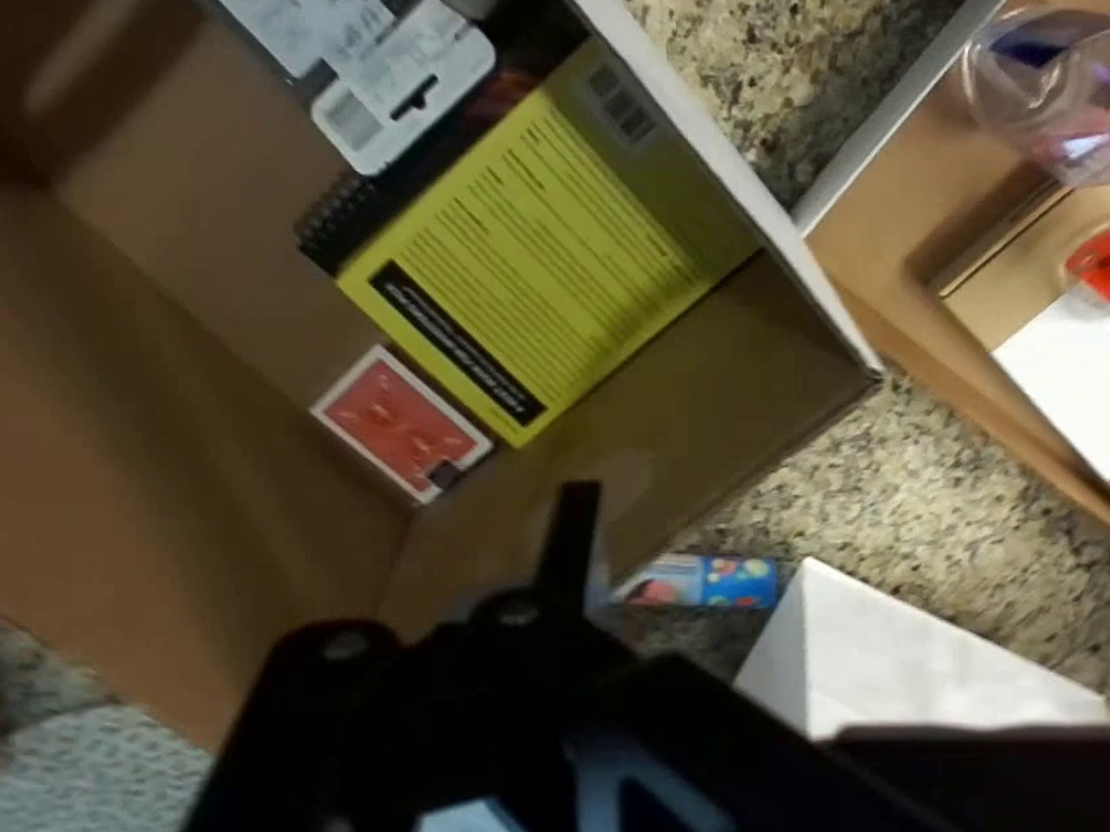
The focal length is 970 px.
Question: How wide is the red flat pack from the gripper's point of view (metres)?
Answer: Approximately 0.091 m

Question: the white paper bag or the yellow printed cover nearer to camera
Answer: The yellow printed cover

